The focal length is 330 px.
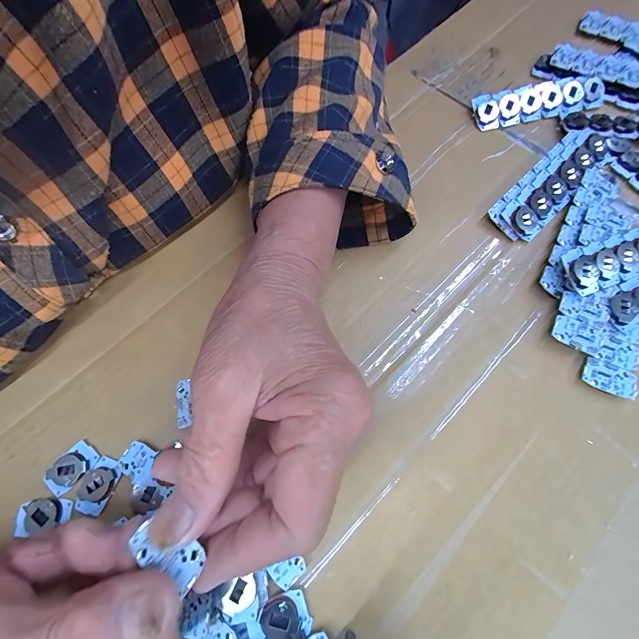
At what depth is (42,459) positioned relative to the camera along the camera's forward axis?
202 mm

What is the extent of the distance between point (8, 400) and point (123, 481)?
98 millimetres

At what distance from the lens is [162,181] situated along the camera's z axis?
21.2 cm

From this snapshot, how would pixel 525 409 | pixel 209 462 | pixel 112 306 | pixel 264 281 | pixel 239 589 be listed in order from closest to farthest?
pixel 209 462
pixel 264 281
pixel 239 589
pixel 525 409
pixel 112 306

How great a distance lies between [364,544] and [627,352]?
19.8 cm

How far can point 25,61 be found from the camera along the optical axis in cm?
14.4

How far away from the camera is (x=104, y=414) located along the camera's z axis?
209 millimetres

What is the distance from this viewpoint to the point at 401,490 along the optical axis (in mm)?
192

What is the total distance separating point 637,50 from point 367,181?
0.30 metres

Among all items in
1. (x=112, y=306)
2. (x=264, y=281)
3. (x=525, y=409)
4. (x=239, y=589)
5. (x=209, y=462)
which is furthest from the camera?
(x=112, y=306)

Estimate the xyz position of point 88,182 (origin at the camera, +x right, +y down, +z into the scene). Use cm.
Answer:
(-12.1, -7.2, 17.4)

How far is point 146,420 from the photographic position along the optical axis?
0.21 metres

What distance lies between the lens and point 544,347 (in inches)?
8.44

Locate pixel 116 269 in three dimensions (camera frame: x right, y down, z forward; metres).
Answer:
(-0.145, -0.036, 0.238)

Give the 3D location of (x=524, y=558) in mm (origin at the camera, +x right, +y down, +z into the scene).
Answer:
(110, 128, 178)

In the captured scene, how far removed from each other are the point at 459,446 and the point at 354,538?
81 mm

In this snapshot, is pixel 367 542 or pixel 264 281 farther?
pixel 367 542

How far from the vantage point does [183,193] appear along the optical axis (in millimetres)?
225

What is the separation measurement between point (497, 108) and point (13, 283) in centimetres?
35.7

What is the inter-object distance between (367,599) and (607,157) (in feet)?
1.12

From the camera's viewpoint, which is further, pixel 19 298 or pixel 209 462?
pixel 19 298

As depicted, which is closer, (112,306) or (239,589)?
(239,589)

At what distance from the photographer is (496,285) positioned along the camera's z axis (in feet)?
0.76
